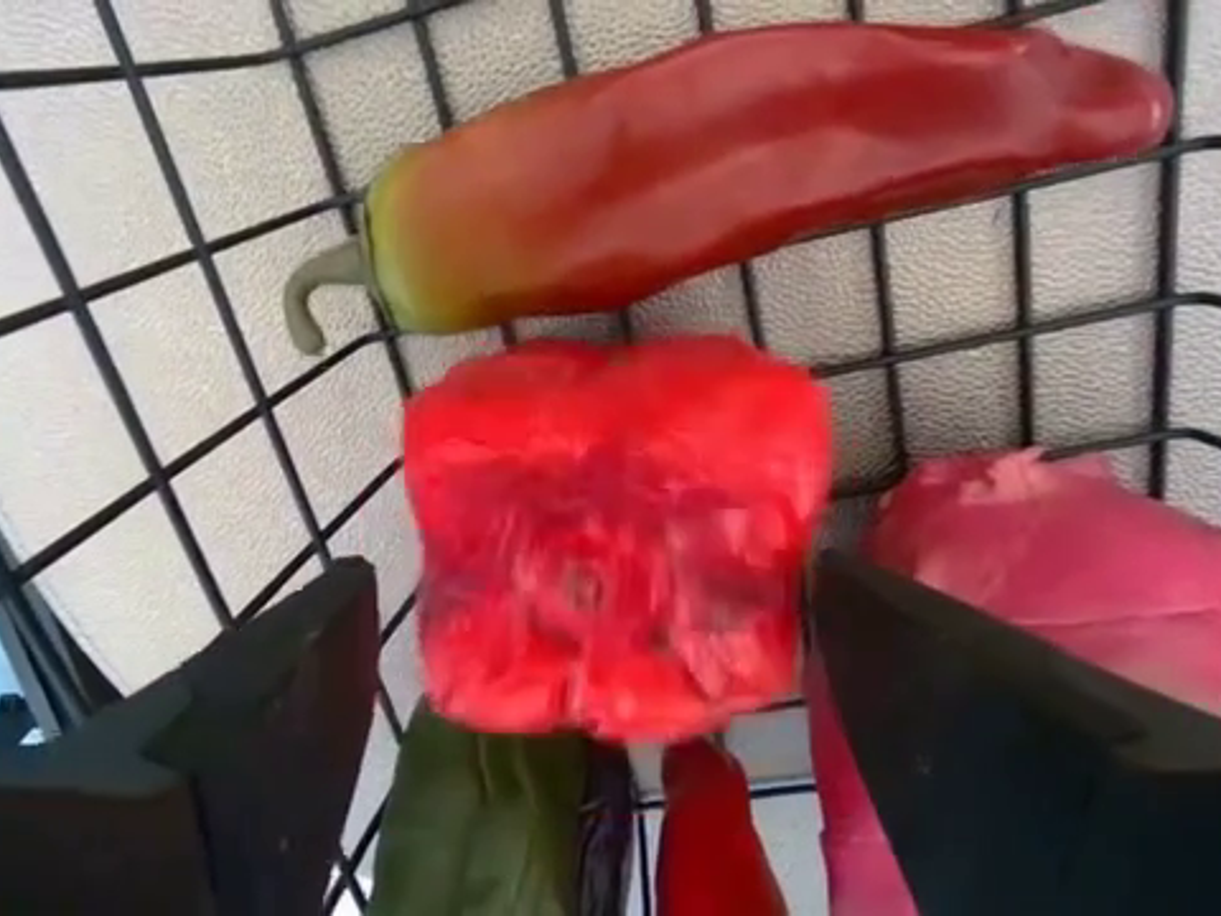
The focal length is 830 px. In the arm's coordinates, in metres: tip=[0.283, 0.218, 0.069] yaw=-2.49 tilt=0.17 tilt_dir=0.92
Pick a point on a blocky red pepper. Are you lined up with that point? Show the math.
Blocky red pepper: pixel (619, 533)
Where the gripper would land: (603, 601)
Gap right in the picture ≈ 0.001 m
Gap up in the picture ≈ 0.008 m
Picture right, in the arm's axes = (cos(yaw), sin(yaw)) = (cos(-2.49), sin(-2.49)) = (-0.795, -0.606)
Picture up, in the arm's axes = (-sin(yaw), cos(yaw)) = (0.606, -0.795)
Move = gap right × picture right + gap up × picture up = 0.001 × (-0.795, -0.606) + 0.008 × (0.606, -0.795) = (0.004, -0.007) m
Goal = tip + move = (0.283, 0.218) + (0.004, -0.007) = (0.287, 0.211) m
Distance to move = √(0.004² + (-0.007)²) = 0.008 m
Lined up (within 0.02 m)? 0.008 < 0.02, so yes
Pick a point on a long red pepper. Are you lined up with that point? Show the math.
Long red pepper: pixel (733, 153)
Where the gripper would land: (603, 601)
Gap right in the picture ≈ 0.016 m
Gap up in the picture ≈ 0.053 m
Picture right, in the arm's axes = (cos(yaw), sin(yaw)) = (cos(-2.49), sin(-2.49)) = (-0.795, -0.606)
Picture up, in the arm's axes = (-sin(yaw), cos(yaw)) = (0.606, -0.795)
Move = gap right × picture right + gap up × picture up = 0.016 × (-0.795, -0.606) + 0.053 × (0.606, -0.795) = (0.019, -0.052) m
Goal = tip + move = (0.283, 0.218) + (0.019, -0.052) = (0.302, 0.166) m
Distance to move = √(0.019² + (-0.052)²) = 0.055 m
Lined up (within 0.02 m)? 0.055 ≥ 0.02, so no
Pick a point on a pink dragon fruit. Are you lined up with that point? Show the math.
Pink dragon fruit: pixel (1112, 586)
Where the gripper would land: (603, 601)
Gap right in the picture ≈ 0.073 m
Gap up in the picture ≈ -0.004 m
Picture right, in the arm's axes = (cos(yaw), sin(yaw)) = (cos(-2.49), sin(-2.49)) = (-0.795, -0.606)
Picture up, in the arm's axes = (-sin(yaw), cos(yaw)) = (0.606, -0.795)
Move = gap right × picture right + gap up × picture up = 0.073 × (-0.795, -0.606) + (-0.004) × (0.606, -0.795) = (-0.060, -0.041) m
Goal = tip + move = (0.283, 0.218) + (-0.060, -0.041) = (0.223, 0.177) m
Distance to move = √((-0.060)² + (-0.041)²) = 0.073 m
Lined up (within 0.02 m)? 0.073 ≥ 0.02, so no
